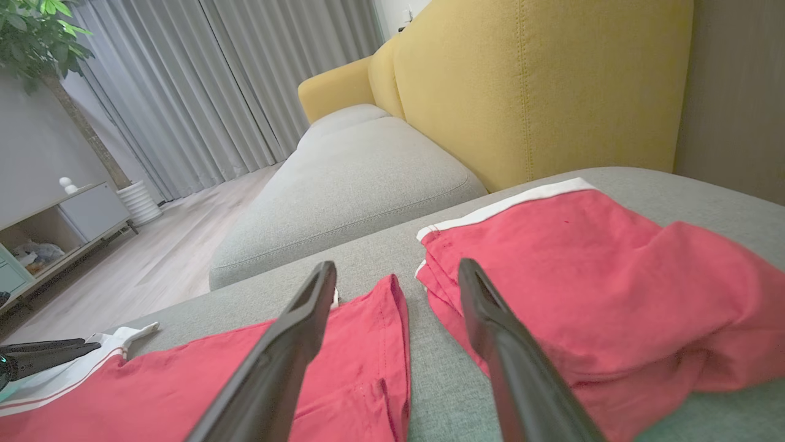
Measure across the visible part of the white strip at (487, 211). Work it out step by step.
Real span: about 14.2 cm
Opposite edges: (418, 232), (586, 182)
Span in pixels = sqrt((586 - 418)^2 + (232 - 182)^2) = 175 px
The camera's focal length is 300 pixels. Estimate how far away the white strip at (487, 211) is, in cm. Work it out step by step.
Depth = focal length * real span / span in pixels = 300 * 14.2 / 175 = 24.3 cm
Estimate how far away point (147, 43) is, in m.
2.81
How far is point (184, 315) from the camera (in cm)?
33.4
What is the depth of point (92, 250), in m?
2.50
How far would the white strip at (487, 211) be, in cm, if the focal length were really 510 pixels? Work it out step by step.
Depth = focal length * real span / span in pixels = 510 * 14.2 / 175 = 41.4 cm
